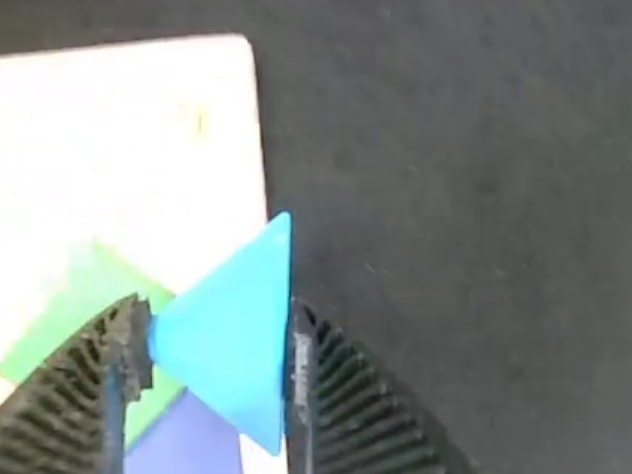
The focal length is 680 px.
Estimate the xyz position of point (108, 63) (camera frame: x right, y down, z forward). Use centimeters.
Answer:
(-4.3, -3.6, 13.6)

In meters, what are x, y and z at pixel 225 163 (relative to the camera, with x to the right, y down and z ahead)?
(-0.020, -0.016, 0.148)

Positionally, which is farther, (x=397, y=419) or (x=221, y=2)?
(x=221, y=2)

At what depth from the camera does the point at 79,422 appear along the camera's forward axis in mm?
95

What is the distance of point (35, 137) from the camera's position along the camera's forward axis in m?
0.14

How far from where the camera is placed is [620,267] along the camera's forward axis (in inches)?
7.09

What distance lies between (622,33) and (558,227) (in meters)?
0.05

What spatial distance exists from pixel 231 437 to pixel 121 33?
0.333ft

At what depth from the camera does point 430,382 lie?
179mm

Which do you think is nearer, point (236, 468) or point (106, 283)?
point (106, 283)

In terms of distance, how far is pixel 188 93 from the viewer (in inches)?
5.57

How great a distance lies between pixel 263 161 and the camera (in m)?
0.15

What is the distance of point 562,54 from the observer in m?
0.16

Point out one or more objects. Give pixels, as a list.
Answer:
- blue triangle (237,318)

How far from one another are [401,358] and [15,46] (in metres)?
0.12

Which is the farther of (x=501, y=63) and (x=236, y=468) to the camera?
(x=236, y=468)

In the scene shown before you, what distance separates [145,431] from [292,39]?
100 mm

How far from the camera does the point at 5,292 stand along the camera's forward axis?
0.485ft
